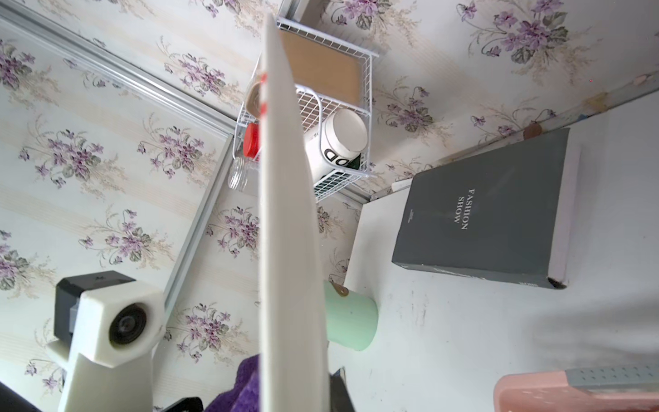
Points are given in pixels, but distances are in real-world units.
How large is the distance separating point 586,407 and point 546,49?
377 millimetres

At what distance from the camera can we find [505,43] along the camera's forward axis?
42.2cm

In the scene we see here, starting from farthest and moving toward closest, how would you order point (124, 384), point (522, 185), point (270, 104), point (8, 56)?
point (8, 56) → point (522, 185) → point (124, 384) → point (270, 104)

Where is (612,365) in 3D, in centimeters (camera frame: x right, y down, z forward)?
(26.2, 13.9, 29.9)

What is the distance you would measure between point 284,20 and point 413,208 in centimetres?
36.5

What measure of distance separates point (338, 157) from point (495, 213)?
0.222 metres

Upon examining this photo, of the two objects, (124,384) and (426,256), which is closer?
(124,384)

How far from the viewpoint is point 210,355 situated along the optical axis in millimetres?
672

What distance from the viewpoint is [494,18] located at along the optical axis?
401 millimetres

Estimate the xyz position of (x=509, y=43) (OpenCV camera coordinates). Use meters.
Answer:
(0.229, -0.195, 0.420)

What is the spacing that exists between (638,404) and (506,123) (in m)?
0.382

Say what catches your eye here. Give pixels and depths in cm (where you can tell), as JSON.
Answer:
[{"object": "plate", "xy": [288, 254]}, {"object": "grey book", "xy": [485, 226], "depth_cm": 43.3}]

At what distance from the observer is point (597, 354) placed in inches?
12.25

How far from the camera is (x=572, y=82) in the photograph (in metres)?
0.436

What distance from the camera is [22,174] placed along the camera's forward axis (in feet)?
1.849

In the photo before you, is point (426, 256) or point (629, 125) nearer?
point (629, 125)

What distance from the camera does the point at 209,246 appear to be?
70.8cm

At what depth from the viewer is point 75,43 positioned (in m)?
0.618
